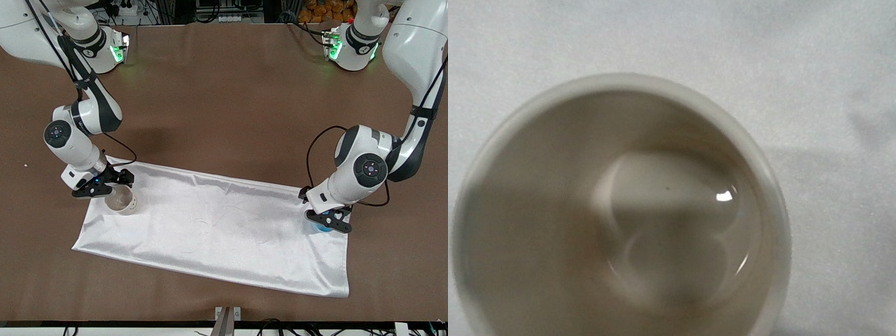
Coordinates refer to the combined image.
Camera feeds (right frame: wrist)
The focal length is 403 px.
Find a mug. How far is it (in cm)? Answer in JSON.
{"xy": [619, 247], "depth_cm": 18.6}
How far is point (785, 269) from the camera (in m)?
0.165
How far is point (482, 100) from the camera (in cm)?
20.1
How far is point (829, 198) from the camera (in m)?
0.183
